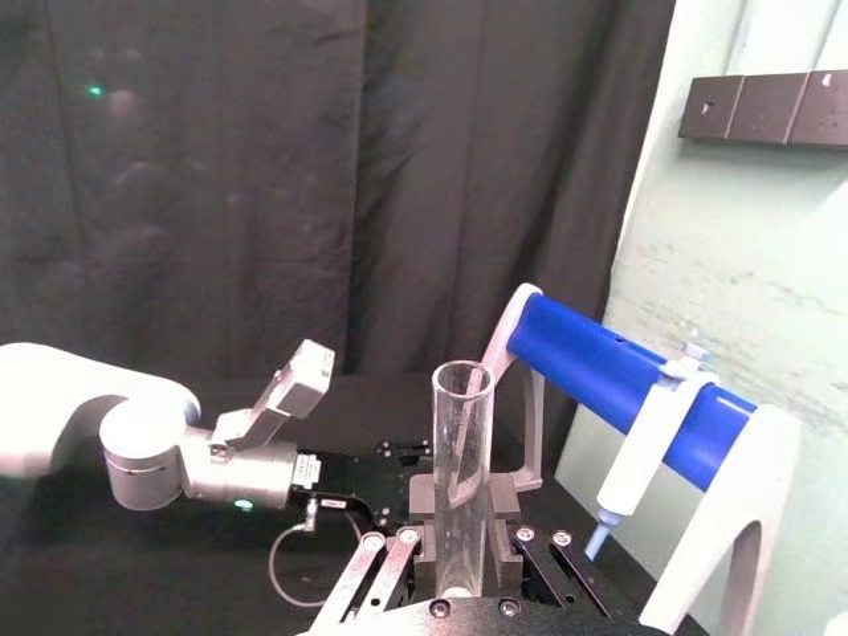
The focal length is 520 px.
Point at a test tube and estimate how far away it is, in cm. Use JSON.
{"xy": [464, 384], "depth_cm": 13.3}
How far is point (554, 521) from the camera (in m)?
0.633
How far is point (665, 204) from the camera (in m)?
0.882
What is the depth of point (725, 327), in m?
0.792
